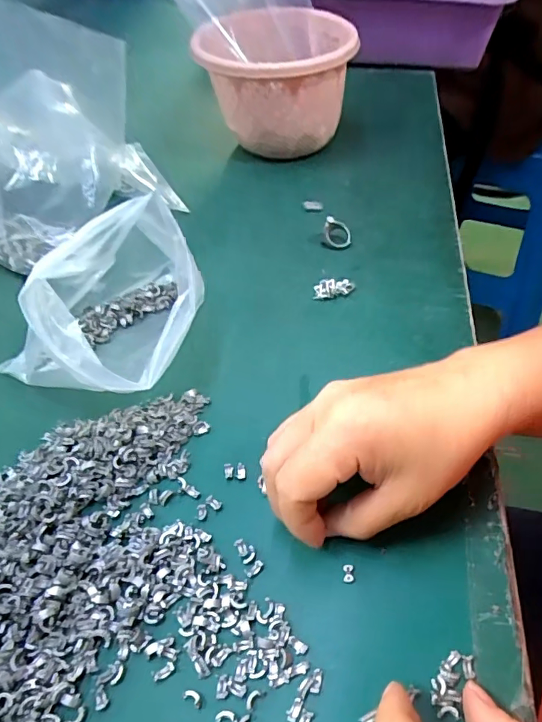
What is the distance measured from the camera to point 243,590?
227 mm

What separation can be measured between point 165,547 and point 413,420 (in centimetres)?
14.5

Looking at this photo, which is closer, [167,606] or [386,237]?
[167,606]

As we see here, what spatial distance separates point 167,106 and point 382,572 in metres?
0.595

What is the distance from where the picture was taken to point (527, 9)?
778mm

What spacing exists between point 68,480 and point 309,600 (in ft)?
0.491

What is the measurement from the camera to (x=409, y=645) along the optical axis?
19.7 cm

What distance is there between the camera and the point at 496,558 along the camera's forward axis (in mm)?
219

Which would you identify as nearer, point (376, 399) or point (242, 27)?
point (376, 399)

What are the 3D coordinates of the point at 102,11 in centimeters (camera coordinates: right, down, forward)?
(-25.7, -54.6, 94.1)

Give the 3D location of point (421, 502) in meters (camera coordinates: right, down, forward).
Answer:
(0.070, 0.066, 0.206)

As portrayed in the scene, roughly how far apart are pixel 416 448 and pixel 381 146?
43.3 centimetres

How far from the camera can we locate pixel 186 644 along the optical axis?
0.696 feet

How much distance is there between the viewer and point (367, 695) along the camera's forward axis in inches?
7.32

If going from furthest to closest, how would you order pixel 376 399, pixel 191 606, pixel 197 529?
pixel 197 529 → pixel 191 606 → pixel 376 399

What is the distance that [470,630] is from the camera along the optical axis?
0.645ft

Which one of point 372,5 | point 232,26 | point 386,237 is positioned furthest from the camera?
point 372,5

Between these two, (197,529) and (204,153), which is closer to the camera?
(197,529)

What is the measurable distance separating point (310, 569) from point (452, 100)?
38.01 inches

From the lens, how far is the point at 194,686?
199 mm

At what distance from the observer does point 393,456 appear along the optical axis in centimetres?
19.7

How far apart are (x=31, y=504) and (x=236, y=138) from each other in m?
0.411

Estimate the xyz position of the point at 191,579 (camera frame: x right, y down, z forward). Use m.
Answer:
(-0.039, 0.111, 0.234)
